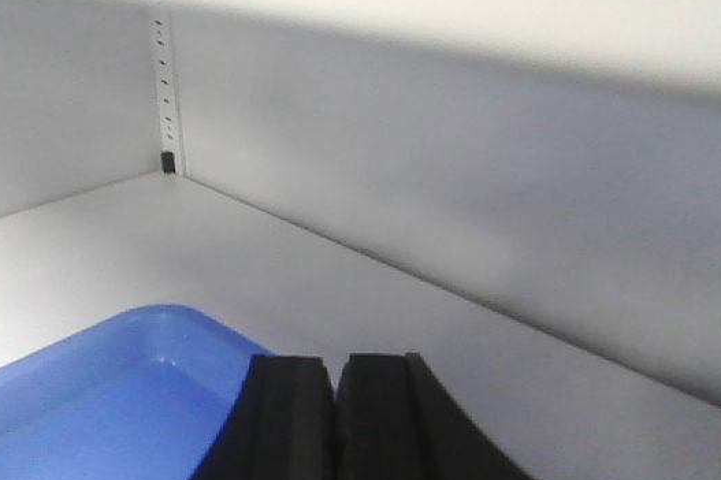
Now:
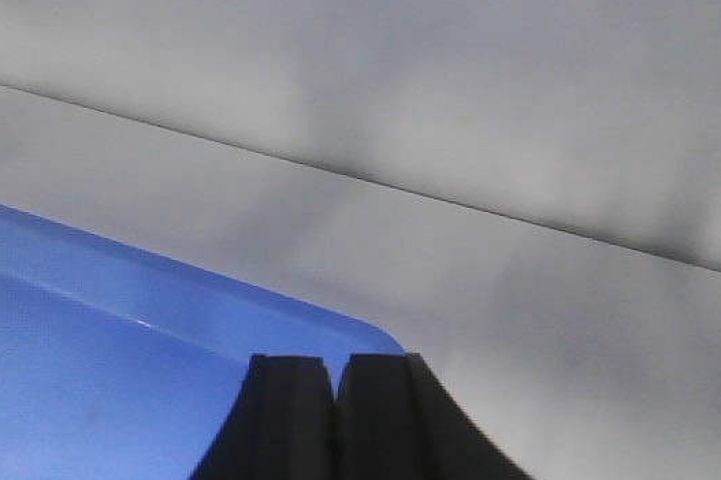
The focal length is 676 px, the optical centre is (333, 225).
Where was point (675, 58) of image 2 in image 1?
out of view
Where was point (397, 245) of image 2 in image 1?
[621, 436]
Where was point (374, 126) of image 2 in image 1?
[600, 293]
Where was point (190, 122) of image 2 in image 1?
[400, 256]
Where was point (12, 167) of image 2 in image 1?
[235, 282]
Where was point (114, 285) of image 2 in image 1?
hidden
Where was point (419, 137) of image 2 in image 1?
[653, 314]
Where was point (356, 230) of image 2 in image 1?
[572, 408]
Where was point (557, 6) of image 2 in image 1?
out of view
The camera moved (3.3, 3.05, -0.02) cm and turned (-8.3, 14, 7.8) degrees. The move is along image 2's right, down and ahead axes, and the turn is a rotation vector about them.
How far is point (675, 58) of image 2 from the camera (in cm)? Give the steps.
In image 1: out of view, so can't triangulate
Depth ≈ 36.3 cm
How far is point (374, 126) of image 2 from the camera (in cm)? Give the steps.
In image 1: (600, 293)
Lens distortion: small
With the camera's turn undone = (600, 293) rotated by (8.3, -14, -7.8) degrees = (422, 170)
Disparity in x = 422 - 374 = 48 px
Pixels from centre = 422 - 333 = 89 px
Depth = (focal length × move right - pixels from centre × move ahead) / disparity = (676 × 3.3 - 89 × (-0.02)) / 48 = (2230.8 - (-1.78)) / 48 = 2232.58 / 48 = 46.5 cm
